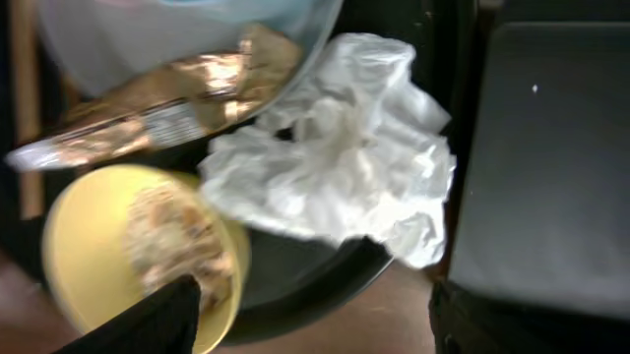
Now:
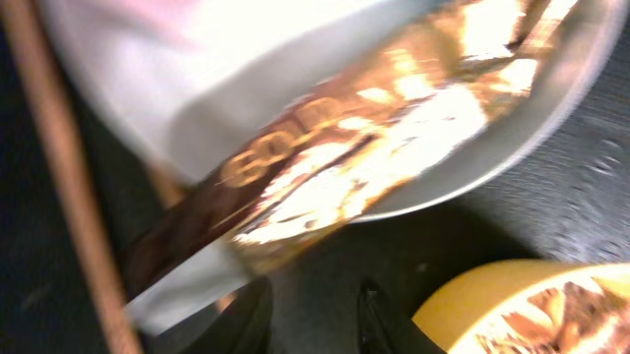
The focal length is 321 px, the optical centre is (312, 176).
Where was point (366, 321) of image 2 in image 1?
on the gripper
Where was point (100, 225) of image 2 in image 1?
[42, 96]
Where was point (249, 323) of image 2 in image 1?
on the gripper
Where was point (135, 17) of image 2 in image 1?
out of view
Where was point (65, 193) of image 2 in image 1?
[26, 72]
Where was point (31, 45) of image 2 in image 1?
out of view
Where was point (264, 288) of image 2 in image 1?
on the gripper
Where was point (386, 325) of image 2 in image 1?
on the gripper
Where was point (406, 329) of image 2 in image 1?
on the gripper
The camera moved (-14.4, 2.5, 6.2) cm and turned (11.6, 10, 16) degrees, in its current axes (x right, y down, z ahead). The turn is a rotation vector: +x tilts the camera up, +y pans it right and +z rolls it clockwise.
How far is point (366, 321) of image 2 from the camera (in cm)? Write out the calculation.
Match in image 1: it moves with the camera, so can't triangulate
Depth by eye ≈ 8.2 cm
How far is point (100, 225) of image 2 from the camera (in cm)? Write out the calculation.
Match in image 1: (42, 96)
Lens distortion: small
Corrected for the turn = (42, 96) rotated by (-11.6, -10, -16) degrees = (-74, 253)
Disparity in x = -74 − 100 = -174 px
Pixels from centre = -74 − 312 = -386 px
Depth = (focal length × move right − pixels from centre × move ahead) ÷ disparity = (321 × (-14.4) − (-386) × 6.2) ÷ (-174) = (-4622.4 − (-2393.2)) ÷ (-174) = -2229.2 ÷ (-174) = 12.8 cm
